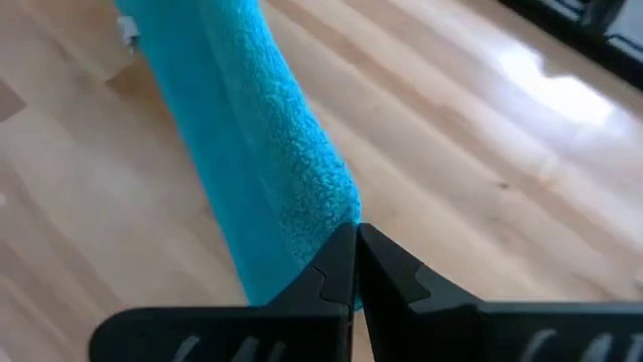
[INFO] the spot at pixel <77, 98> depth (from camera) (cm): 22.0
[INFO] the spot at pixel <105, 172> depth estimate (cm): 20.3
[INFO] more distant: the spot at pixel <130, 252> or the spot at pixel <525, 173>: spot at pixel <525, 173>
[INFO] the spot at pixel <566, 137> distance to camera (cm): 24.0
